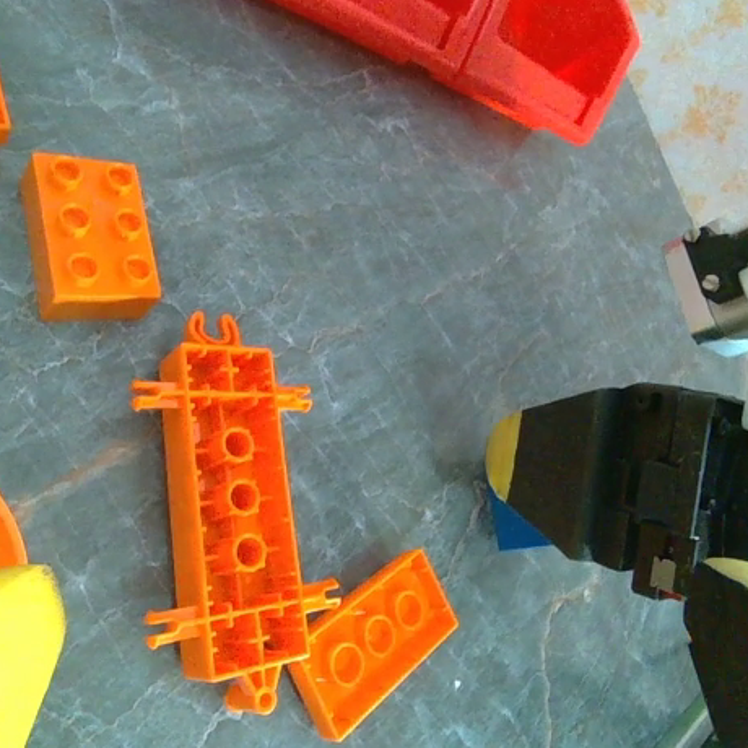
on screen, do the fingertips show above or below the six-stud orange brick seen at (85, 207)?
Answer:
Below
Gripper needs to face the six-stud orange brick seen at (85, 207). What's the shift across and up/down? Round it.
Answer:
Left by 9 cm; up by 3 cm
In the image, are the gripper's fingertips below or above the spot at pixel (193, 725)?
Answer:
Above
